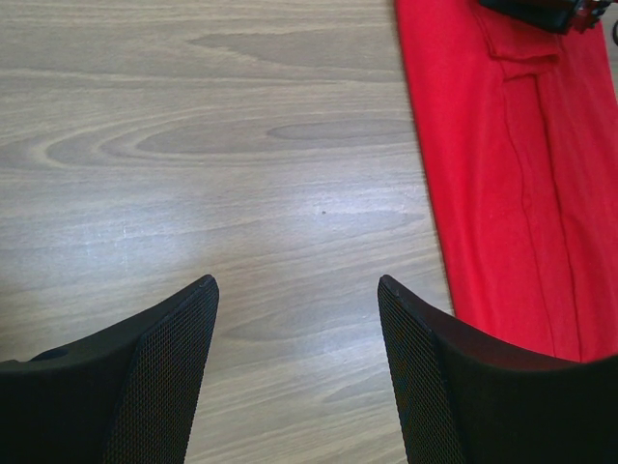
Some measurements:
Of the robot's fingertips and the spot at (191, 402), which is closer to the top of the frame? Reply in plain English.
The robot's fingertips are nearer the top of the frame than the spot at (191, 402).
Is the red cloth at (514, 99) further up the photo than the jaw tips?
Yes.
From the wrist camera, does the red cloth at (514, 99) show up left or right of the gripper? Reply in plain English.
Right, I think.
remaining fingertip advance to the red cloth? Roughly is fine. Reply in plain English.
About 25 cm.
